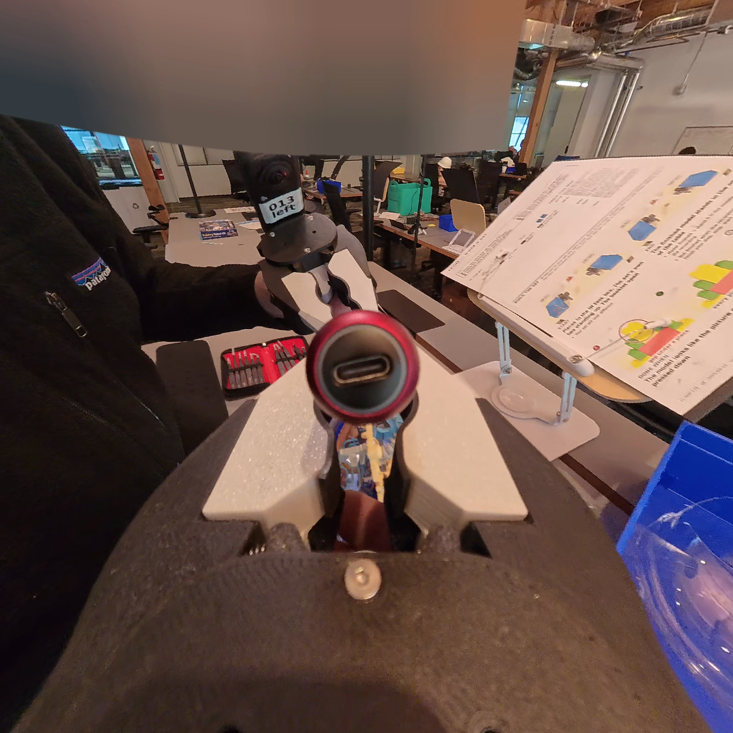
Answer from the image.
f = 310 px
depth of the spot at column 466, row 474 Seen from the camera, the spot at column 466, row 474 lies at a depth of 71 mm.
how far away is the spot at column 441, row 508 from the camera in this shot The spot at column 441, row 508 is at a depth of 66 mm.
Tell me the distance between the spot at column 499, row 380 and the spot at column 441, row 508. Between the spot at column 499, row 380 and the spot at column 441, row 508, the distance is 592 mm.
Could you work out the distance between the spot at column 245, row 217 and the spot at column 162, row 447? The spot at column 245, row 217 and the spot at column 162, row 447 are 2730 mm apart.
the depth at the spot at column 245, row 217? The camera is separated from the spot at column 245, row 217 by 2584 mm.
How big is the depth gap between the spot at column 499, row 380 and the spot at column 162, row 447? Along the optical axis, the spot at column 499, row 380 lies beyond the spot at column 162, row 447 by 263 mm.
Tell me the distance from the viewpoint to the spot at column 323, row 613. The camera is separated from the spot at column 323, row 613 by 46 mm.
Please compute the straight-line distance between the spot at column 663, row 478 and the spot at column 323, row 613. A string stretched from the spot at column 663, row 478 to the spot at column 323, row 613 would measure 568 mm.
